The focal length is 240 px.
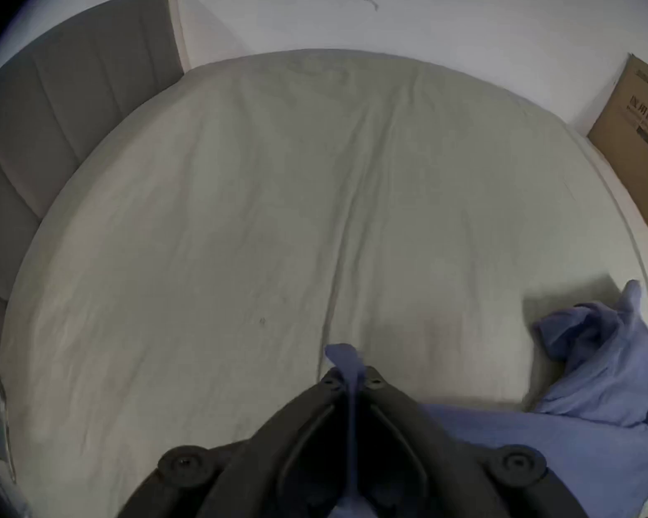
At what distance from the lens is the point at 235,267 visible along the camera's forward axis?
0.15 meters

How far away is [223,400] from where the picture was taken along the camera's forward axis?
0.11 meters

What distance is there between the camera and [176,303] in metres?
0.14

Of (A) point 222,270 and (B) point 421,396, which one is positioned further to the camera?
(A) point 222,270

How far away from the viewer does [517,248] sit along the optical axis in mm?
154

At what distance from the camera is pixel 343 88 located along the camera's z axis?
1.005 feet

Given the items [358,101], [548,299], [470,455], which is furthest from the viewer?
[358,101]

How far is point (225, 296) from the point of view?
141 mm

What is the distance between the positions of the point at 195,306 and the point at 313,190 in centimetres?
12.1

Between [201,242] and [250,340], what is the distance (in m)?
0.08

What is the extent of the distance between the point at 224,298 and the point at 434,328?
0.13m

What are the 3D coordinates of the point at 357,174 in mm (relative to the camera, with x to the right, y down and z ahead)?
(27, -72, 193)

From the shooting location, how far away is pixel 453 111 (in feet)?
0.92

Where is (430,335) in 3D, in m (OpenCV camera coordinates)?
(0.062, 0.045, 0.125)

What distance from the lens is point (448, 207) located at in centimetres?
17.4

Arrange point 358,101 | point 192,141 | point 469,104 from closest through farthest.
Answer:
point 192,141 < point 358,101 < point 469,104

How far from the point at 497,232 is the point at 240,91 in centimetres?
42.4

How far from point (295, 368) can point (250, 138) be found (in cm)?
23.0

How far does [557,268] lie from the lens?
0.14 metres

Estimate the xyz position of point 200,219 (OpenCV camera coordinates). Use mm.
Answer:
(-100, -32, 174)

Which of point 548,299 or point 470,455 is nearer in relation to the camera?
point 470,455

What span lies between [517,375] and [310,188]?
0.674 feet
